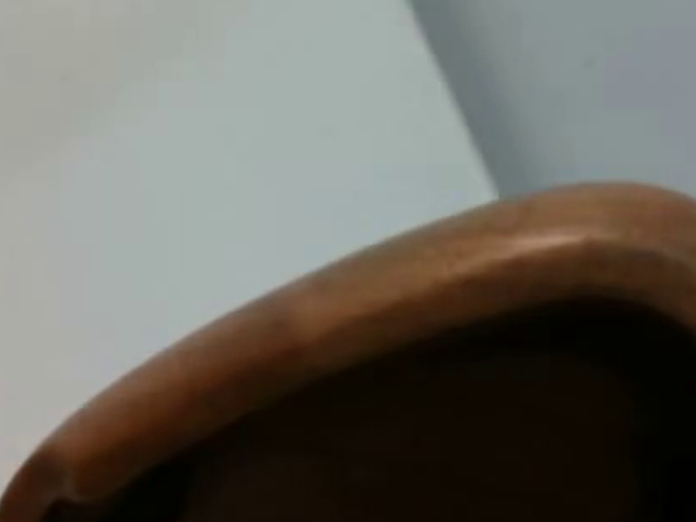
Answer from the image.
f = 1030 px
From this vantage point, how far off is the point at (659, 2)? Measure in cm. 53.0
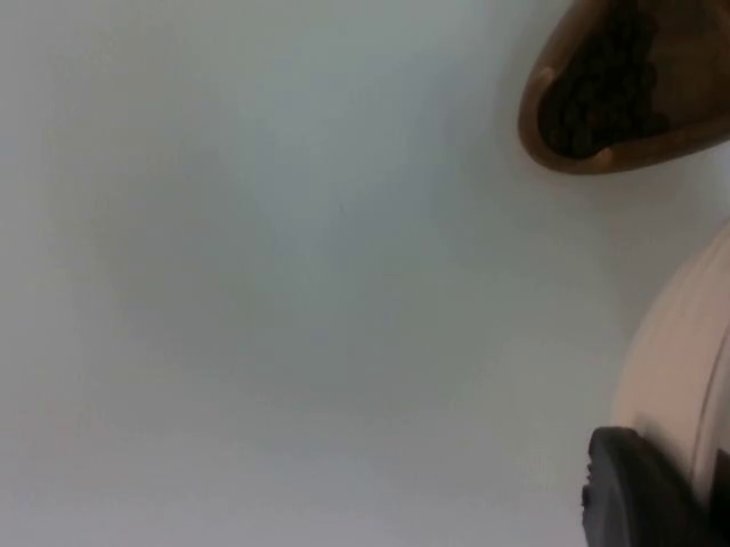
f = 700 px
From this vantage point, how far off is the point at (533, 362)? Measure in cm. 24.8
